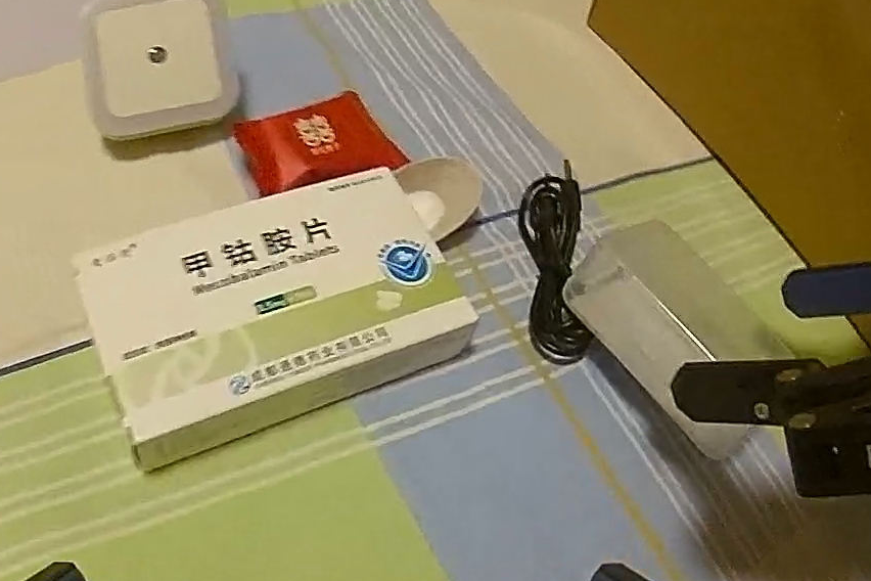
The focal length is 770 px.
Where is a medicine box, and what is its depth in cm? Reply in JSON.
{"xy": [278, 323], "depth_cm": 24.0}
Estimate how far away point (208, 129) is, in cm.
32.4
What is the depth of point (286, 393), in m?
0.23
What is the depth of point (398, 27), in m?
0.38
